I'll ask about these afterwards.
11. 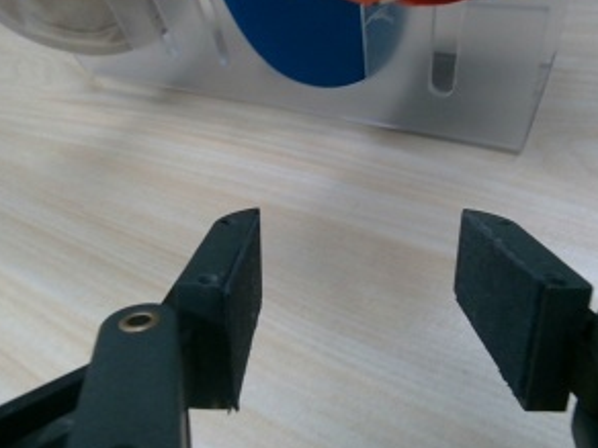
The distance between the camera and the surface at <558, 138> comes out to 7.4 inches.
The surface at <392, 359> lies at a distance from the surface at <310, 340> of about 1.2 inches.
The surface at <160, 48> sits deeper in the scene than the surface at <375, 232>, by 2.8 inches.
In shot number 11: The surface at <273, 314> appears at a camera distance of 7.0 inches.
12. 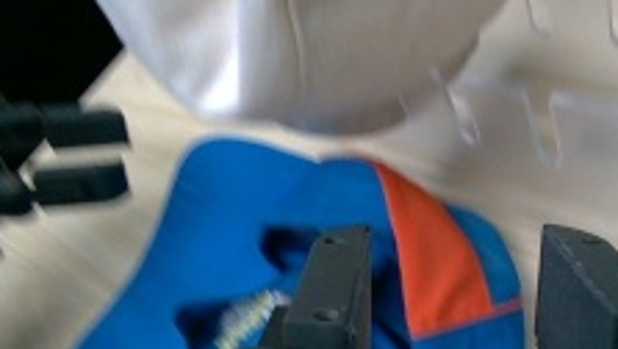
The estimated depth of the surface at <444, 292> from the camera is 8.3 inches.
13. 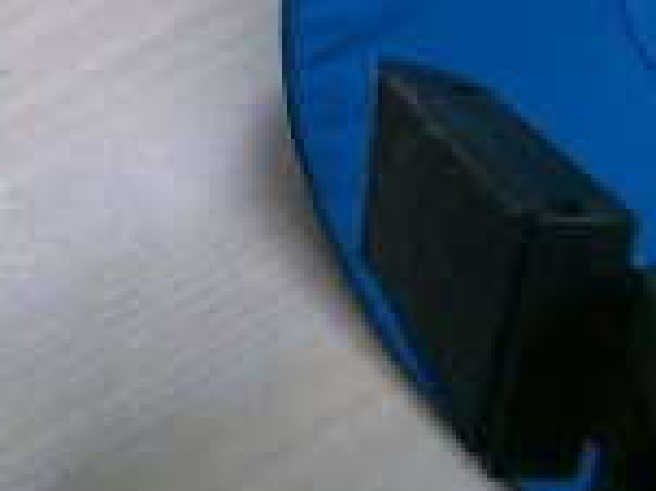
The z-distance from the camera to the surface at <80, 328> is 5.6 inches.
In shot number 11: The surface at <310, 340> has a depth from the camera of 6.5 inches.
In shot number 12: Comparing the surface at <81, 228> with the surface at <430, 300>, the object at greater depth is the surface at <81, 228>.
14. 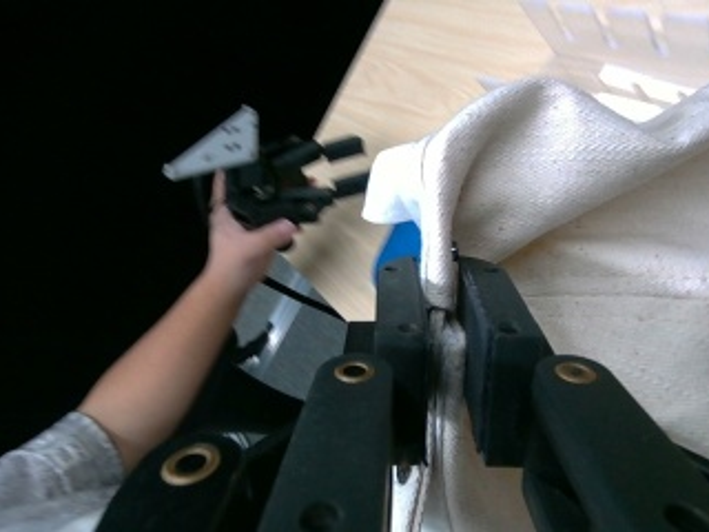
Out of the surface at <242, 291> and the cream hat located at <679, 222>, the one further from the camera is the surface at <242, 291>.
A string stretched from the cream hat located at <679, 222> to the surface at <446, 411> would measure 3.8 inches.
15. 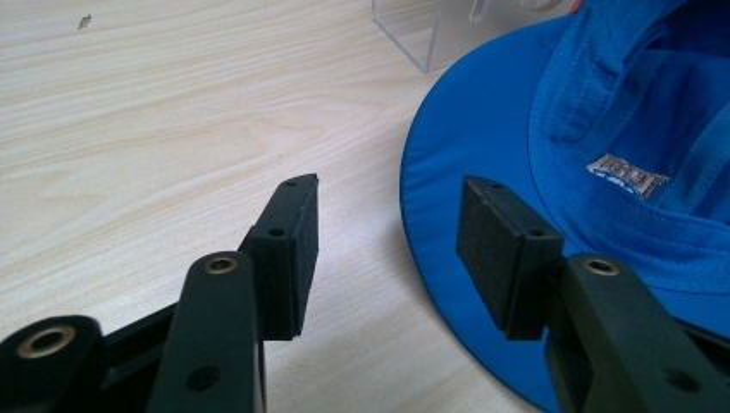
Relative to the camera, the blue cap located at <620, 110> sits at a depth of 7.4 inches.
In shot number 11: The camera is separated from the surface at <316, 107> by 9.1 inches.
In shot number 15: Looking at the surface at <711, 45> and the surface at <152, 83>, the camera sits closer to the surface at <711, 45>.
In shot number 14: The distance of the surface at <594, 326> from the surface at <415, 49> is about 18.7 inches.
